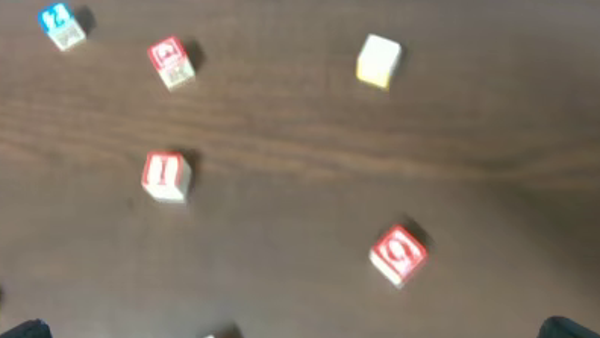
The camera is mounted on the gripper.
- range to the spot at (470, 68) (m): 0.461
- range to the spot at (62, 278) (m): 0.412
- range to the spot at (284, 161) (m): 0.439
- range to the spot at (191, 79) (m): 0.479
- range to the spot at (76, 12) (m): 0.522
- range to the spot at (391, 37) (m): 0.480
